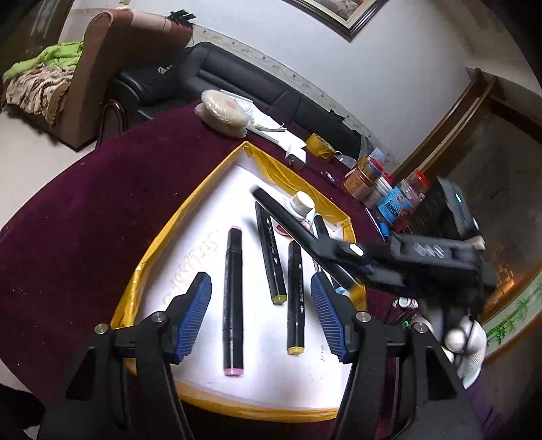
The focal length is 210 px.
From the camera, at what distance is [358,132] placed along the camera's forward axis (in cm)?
159.9

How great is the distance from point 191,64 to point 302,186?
1.450 metres

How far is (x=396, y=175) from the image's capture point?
1.548 metres

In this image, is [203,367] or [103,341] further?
[203,367]

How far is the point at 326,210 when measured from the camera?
1.139ft

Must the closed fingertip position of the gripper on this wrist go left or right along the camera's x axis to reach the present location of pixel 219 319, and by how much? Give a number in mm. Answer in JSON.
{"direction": "left", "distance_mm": 33}

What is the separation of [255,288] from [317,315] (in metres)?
0.082

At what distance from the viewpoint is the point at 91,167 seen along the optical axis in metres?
0.159

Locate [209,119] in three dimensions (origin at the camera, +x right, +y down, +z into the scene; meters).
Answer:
(-0.093, -0.187, 0.338)

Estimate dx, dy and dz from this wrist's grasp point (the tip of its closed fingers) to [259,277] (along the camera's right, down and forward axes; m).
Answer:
(-0.001, 0.020, 0.074)

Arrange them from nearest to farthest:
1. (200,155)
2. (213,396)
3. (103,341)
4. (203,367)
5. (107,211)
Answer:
(103,341) < (213,396) < (203,367) < (107,211) < (200,155)

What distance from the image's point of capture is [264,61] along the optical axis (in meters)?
1.313

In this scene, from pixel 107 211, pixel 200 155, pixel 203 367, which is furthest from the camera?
pixel 200 155

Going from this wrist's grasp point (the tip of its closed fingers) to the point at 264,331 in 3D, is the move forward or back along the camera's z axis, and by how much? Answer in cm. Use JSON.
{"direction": "forward", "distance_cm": 3.6}

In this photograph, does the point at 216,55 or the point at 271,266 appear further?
the point at 216,55

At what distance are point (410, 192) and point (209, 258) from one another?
655 millimetres

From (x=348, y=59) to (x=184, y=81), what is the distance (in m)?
1.293

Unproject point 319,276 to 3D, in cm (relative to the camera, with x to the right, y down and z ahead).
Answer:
(3.4, 3.1, 11.4)

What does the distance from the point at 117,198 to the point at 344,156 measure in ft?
5.034

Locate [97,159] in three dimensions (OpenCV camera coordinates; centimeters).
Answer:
(-17.8, -6.9, 16.9)

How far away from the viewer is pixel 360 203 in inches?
23.46

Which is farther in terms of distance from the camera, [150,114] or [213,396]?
[150,114]

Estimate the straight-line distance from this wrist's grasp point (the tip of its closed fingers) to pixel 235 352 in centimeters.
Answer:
6.2

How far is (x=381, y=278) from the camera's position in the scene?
174 mm

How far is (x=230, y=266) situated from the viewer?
180mm

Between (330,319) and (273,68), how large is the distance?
1809 mm

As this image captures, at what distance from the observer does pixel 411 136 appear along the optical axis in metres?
1.485
